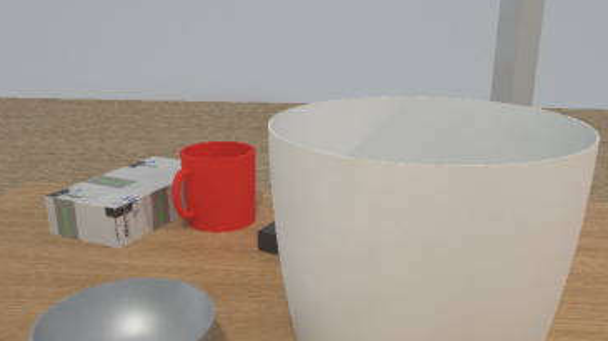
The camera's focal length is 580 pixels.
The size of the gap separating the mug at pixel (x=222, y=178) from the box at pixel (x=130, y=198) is 10 mm.
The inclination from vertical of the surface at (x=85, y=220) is 0°.
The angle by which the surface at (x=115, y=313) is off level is 61°.
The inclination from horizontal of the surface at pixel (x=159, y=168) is 0°.
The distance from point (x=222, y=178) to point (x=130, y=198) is 113 mm.
